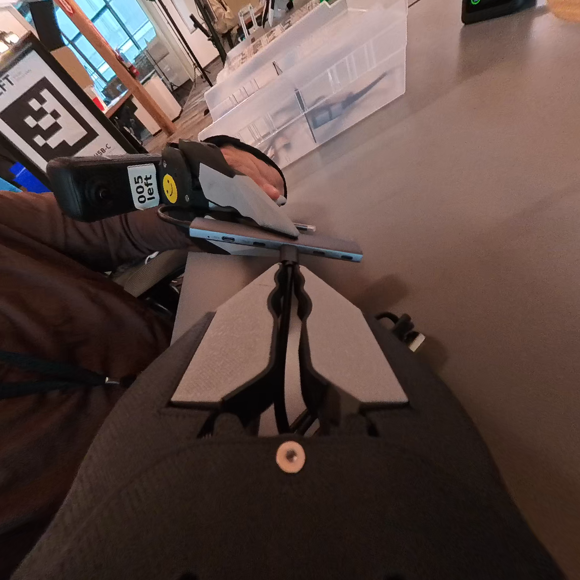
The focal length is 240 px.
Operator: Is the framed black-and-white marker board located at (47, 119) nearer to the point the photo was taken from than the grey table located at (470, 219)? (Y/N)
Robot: N.
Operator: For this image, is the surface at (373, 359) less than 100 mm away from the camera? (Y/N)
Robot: Y.
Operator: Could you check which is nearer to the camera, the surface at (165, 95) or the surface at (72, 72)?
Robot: The surface at (72, 72).
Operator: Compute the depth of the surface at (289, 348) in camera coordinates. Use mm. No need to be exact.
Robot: About 210 mm.
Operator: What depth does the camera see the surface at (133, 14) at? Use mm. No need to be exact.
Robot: About 4600 mm.
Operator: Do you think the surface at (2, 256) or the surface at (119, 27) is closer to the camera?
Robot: The surface at (2, 256).
